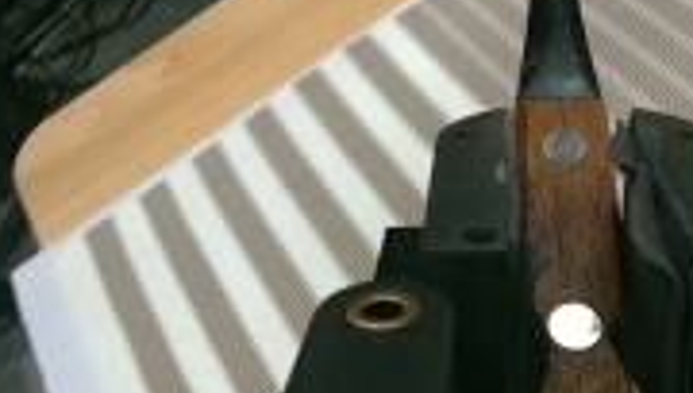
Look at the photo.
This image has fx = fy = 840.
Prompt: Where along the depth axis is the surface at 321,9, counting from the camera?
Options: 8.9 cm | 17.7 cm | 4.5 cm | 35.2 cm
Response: 35.2 cm

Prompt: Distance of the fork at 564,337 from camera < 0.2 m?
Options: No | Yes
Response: Yes

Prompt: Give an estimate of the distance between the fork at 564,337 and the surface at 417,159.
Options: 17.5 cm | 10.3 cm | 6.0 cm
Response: 17.5 cm

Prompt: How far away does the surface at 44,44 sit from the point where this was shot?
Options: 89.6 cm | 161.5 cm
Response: 161.5 cm

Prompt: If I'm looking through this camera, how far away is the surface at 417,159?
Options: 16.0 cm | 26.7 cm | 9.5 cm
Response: 26.7 cm

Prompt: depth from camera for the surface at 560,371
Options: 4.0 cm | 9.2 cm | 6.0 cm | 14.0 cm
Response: 9.2 cm

